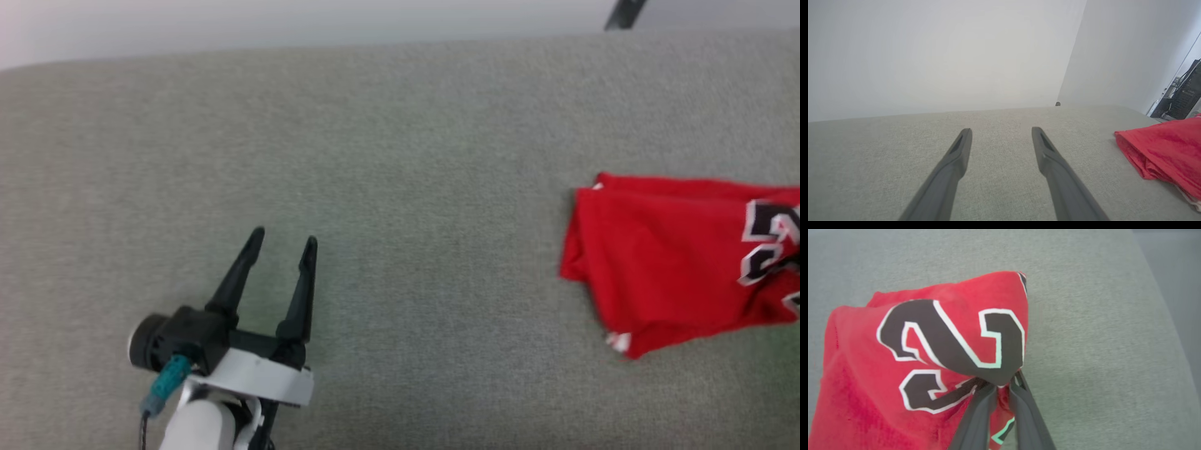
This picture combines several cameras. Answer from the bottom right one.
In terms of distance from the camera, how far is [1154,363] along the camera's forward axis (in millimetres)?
176

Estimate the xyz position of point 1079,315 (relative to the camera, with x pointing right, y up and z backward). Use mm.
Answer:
(92, 29, -195)

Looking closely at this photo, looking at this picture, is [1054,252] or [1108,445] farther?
[1054,252]

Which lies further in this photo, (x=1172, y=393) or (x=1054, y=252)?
(x=1054, y=252)

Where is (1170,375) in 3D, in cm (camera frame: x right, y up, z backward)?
(18.2, -3.9, -17.1)

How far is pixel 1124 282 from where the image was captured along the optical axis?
0.210 m

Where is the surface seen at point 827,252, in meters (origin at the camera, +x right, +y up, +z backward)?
(-0.295, 0.146, -0.240)

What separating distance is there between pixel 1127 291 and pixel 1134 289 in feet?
0.035

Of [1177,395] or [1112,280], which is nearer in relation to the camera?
[1177,395]

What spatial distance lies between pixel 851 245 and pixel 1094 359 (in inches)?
15.69

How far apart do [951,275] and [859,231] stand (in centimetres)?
21.8

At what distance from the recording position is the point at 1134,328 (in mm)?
189

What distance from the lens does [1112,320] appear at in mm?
194

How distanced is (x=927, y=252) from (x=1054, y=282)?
18.3 centimetres

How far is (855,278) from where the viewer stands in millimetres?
212

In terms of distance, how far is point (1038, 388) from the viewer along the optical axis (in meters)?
0.169

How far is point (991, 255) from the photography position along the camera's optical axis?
0.713ft

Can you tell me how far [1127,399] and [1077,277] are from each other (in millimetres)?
155

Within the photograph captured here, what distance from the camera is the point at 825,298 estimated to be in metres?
0.204

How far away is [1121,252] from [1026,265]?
0.474ft

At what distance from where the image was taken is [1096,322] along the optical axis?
0.634 ft
